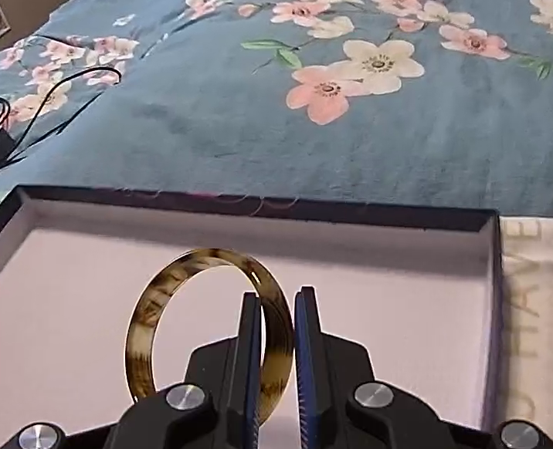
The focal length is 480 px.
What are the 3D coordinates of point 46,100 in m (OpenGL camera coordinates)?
(-0.405, 0.212, -0.745)

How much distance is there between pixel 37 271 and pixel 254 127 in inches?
9.59

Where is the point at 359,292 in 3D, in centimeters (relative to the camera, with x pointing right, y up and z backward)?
(3.8, -3.1, -21.3)

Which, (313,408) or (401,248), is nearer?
(313,408)

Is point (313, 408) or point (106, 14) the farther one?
point (106, 14)

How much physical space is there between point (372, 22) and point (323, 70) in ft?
0.433

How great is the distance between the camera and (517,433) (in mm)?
69

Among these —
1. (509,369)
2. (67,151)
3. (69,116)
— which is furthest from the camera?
(69,116)

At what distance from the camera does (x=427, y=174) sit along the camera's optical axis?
0.364m

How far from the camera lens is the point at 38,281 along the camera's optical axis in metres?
0.271

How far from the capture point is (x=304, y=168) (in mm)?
403

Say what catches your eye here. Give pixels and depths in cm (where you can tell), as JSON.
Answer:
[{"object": "tray", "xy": [490, 273], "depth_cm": 18.4}, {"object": "bangle", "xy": [210, 327]}]

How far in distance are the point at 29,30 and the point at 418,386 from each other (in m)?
2.670

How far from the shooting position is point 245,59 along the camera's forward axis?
0.497m

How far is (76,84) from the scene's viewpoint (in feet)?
2.501

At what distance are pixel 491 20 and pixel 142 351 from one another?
0.602m

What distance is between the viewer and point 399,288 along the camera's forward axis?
0.687 ft

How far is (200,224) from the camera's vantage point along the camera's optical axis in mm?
252
